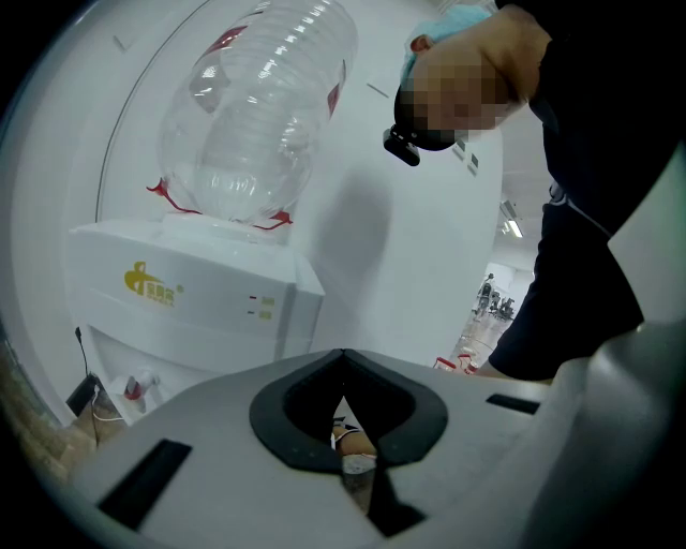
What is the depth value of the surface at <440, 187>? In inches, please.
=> about 20.0 inches
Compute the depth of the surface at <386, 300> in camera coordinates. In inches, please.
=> about 20.8 inches
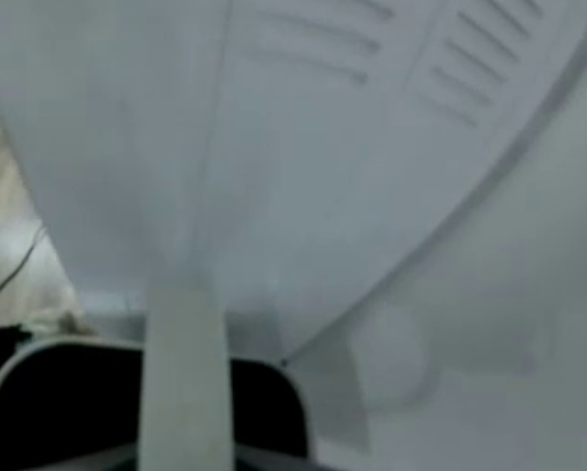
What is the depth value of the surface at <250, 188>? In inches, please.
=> about 5.9 inches
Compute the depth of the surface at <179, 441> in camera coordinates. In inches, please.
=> about 2.3 inches
